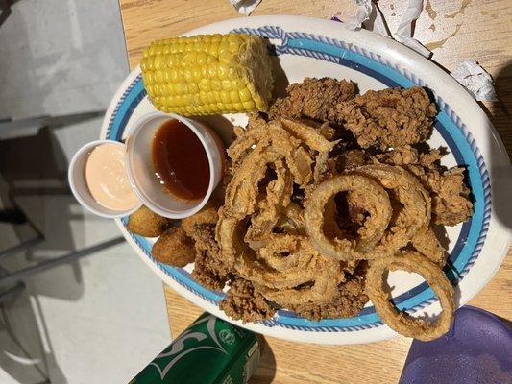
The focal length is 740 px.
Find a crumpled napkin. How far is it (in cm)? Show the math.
Pixel: (475, 80)
Edges: (458, 64), (496, 100)
Span in the image = √((496 − 458)² + (100 − 64)²) = 52 px
Actual span ≈ 3.6 cm
Distance = focal length × actual span ÷ span in the image = 740 × 3.6 ÷ 52 = 51.2 cm
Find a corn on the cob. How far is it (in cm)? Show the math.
Pixel: (207, 74)
Edges: (142, 74), (271, 74)
Span in the image = 271 − 142 = 129 px
Actual span ≈ 9.3 cm
Distance = focal length × actual span ÷ span in the image = 740 × 9.3 ÷ 129 = 53.3 cm
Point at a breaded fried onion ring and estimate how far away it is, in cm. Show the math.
Pixel: (403, 318)
Edges: (372, 260), (447, 331)
Span in the image = √((447 − 372)² + (331 − 260)²) = 103 px
Actual span ≈ 7.3 cm
Distance = focal length × actual span ÷ span in the image = 740 × 7.3 ÷ 103 = 52.4 cm
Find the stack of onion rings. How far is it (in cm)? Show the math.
Pixel: (312, 229)
Edges: (231, 178), (452, 291)
Span in the image = √((452 − 231)² + (291 − 178)²) = 248 px
Actual span ≈ 17.4 cm
Distance = focal length × actual span ÷ span in the image = 740 × 17.4 ÷ 248 = 51.9 cm
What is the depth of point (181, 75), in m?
0.54
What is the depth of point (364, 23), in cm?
53.7
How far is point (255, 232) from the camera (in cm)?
53.0
